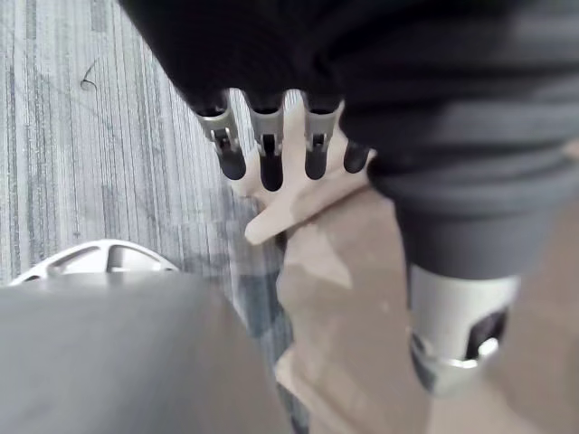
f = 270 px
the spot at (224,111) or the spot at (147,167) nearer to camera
the spot at (224,111)
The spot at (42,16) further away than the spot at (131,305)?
yes
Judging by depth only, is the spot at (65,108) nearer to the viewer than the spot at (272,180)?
no
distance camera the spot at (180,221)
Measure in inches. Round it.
about 23 inches
